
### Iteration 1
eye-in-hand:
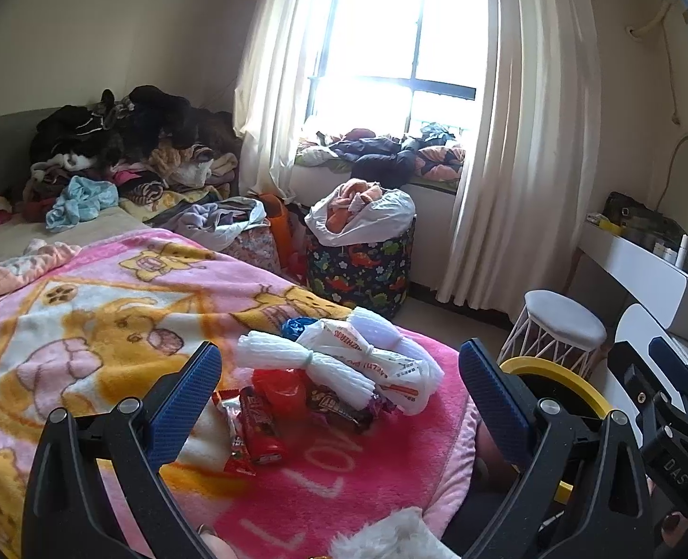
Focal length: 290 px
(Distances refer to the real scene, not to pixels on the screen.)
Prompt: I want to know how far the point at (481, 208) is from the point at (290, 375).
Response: About 1.252 metres.


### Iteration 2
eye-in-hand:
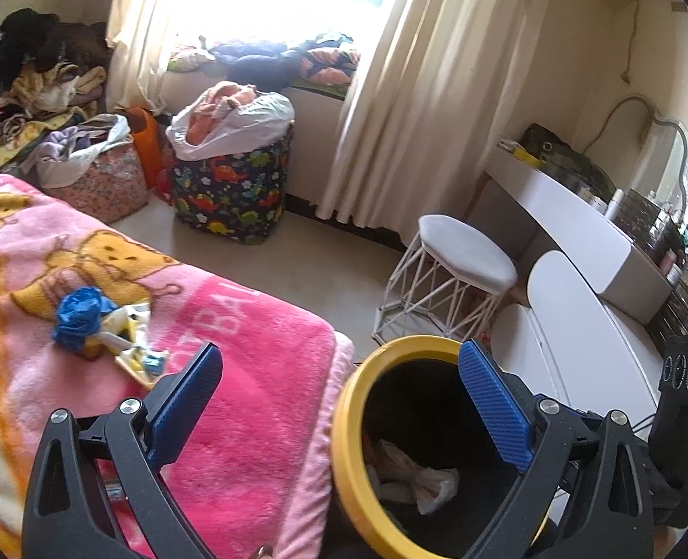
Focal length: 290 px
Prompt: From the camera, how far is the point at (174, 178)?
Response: About 0.996 metres.

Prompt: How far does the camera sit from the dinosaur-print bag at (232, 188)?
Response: About 0.983 metres.

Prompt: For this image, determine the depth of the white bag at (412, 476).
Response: About 0.347 metres.

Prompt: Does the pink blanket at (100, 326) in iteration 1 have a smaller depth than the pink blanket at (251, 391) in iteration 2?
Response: Nope.

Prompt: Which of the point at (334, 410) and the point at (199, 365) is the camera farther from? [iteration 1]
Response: The point at (334, 410).

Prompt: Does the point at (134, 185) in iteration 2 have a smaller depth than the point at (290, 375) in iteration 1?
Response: Nope.

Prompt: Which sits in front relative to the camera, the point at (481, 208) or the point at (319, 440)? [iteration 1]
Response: The point at (319, 440).

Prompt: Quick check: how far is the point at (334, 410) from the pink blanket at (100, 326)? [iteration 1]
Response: About 0.380 metres.

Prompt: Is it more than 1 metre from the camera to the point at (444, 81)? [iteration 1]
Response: Yep.

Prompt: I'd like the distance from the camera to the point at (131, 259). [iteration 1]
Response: About 0.565 metres.

